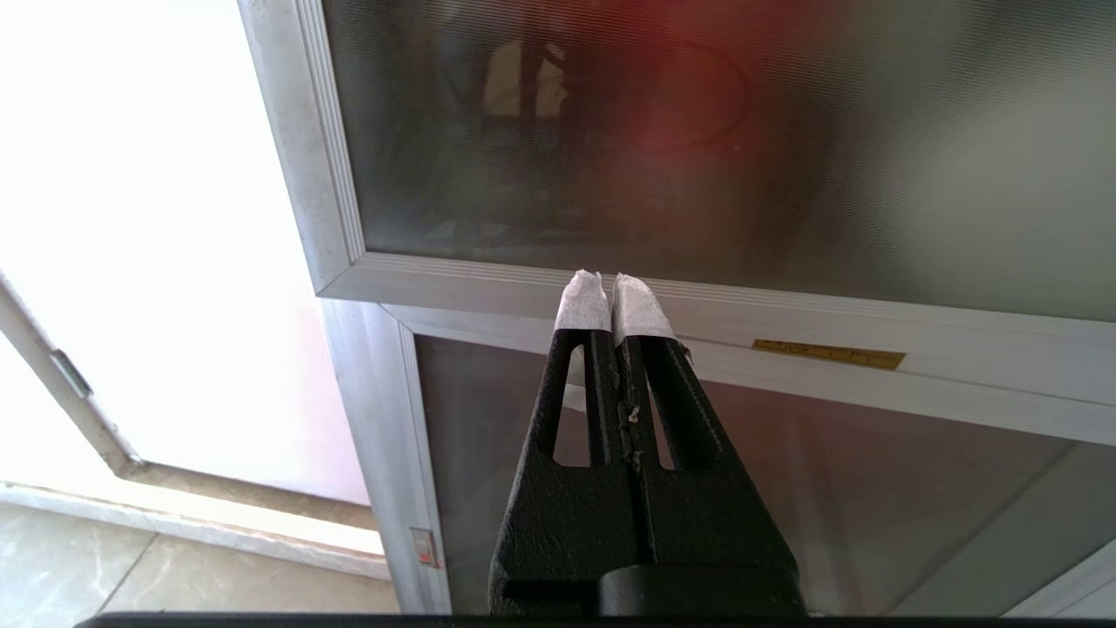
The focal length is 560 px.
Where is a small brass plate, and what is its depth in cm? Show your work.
Pixel: (827, 352)
Endpoints: (751, 347), (901, 362)
Size in pixels = √((901 - 751)² + (362 - 347)²) = 151 px
Physical size ≈ 9.9 cm
Distance from the camera = focal length × physical size / size in pixels = 560 × 9.9 / 151 = 36.7 cm
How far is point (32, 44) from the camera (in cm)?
49.5
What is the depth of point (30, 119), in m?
0.550
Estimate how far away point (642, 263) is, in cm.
38.7
